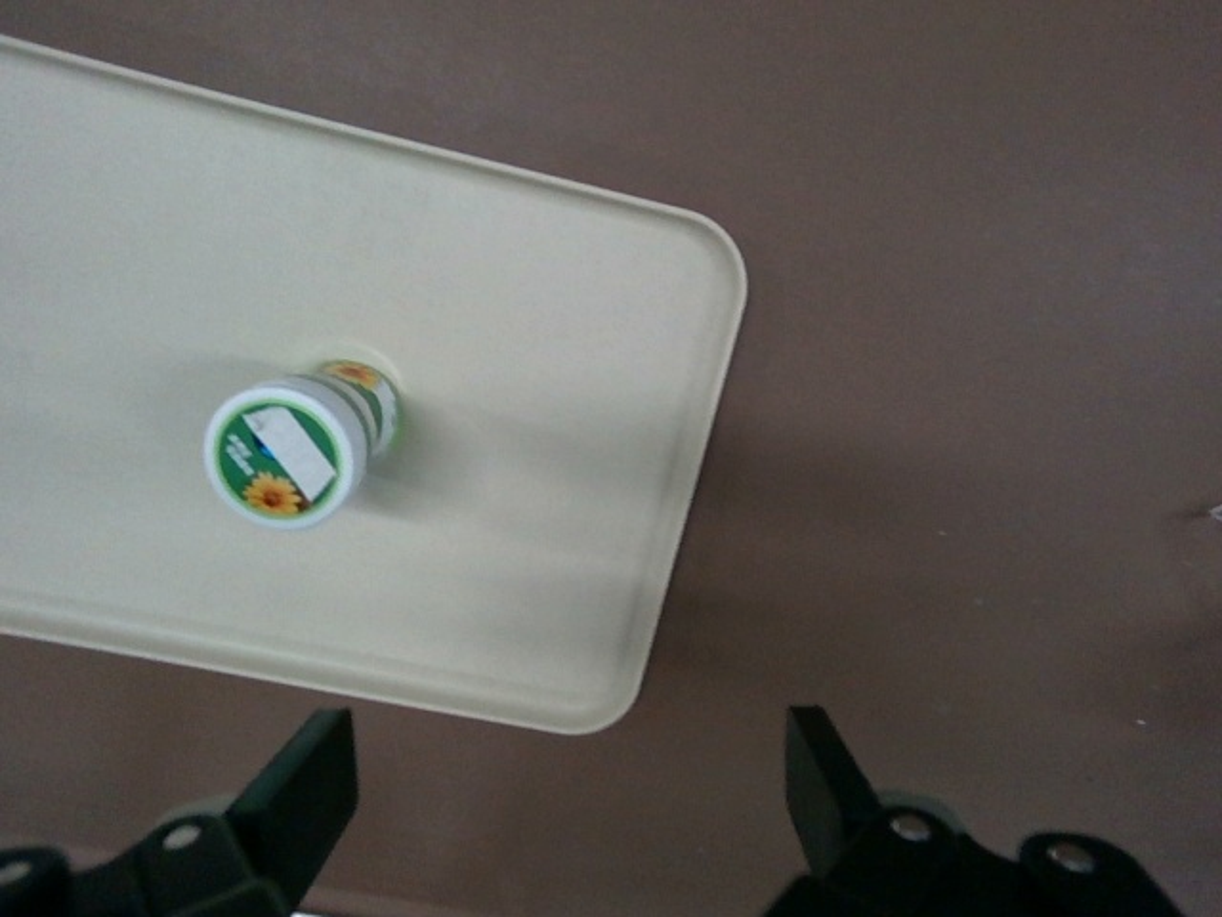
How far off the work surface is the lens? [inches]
The camera is at 13.7 in.
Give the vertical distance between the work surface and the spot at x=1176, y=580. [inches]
It's 0.0 in up.
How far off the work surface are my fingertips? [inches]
The tips are 8.4 in up.
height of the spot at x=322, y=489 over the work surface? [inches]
It's 3.4 in up.
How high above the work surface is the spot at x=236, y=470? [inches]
It's 3.4 in up.
